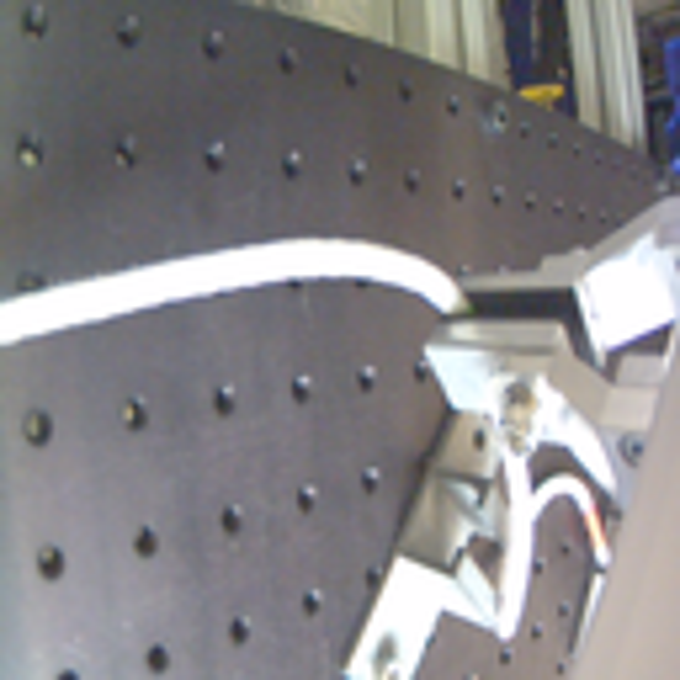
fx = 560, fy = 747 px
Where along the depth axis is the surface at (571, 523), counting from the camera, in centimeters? 25.7
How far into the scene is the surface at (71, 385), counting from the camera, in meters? 0.122
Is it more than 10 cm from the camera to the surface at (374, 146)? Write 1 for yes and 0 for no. 1
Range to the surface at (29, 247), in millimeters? 116
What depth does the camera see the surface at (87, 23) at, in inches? 4.8
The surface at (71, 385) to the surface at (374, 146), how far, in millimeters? 110
